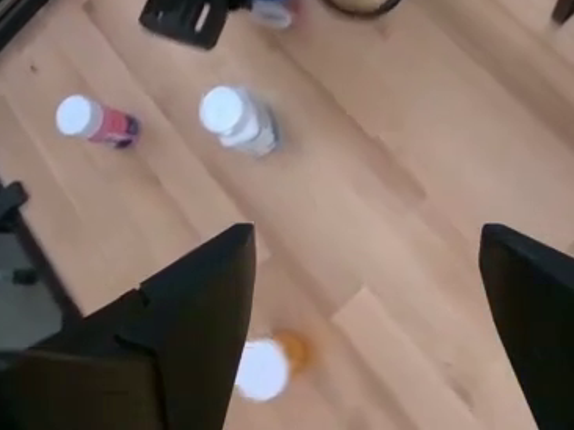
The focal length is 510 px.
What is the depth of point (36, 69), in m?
0.59
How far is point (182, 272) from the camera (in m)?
0.08
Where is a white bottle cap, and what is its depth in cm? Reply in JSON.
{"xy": [80, 113], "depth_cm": 46.4}
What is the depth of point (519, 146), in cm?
43.1
